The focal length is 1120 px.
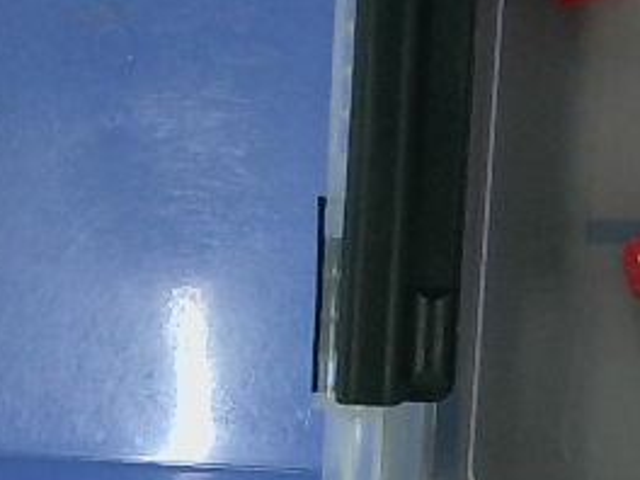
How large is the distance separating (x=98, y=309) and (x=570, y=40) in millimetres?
223

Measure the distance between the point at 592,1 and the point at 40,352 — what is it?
0.269 meters

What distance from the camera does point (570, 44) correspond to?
454 mm

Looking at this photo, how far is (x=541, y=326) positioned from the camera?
46.0 centimetres

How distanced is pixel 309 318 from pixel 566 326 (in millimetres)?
107

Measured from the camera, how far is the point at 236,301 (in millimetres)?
473

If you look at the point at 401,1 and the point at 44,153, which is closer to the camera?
the point at 401,1

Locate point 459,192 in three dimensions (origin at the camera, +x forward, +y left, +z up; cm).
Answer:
(30.0, -3.7, 1.3)

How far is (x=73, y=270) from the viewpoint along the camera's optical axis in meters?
0.480

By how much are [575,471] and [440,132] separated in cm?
22.0

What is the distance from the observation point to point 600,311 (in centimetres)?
45.7

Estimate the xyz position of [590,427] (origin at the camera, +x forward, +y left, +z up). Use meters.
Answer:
(0.460, -0.114, -0.079)

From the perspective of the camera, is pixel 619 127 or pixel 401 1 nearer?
pixel 401 1

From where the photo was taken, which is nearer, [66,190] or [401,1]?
[401,1]

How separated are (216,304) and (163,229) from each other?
38 mm

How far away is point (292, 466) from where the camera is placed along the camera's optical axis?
0.474 metres

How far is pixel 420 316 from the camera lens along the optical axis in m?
0.298

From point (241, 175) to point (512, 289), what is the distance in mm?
121

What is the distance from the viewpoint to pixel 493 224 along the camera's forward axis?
46.0cm

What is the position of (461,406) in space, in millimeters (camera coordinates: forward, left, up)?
(465, -59, -70)

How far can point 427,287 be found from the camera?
0.299m
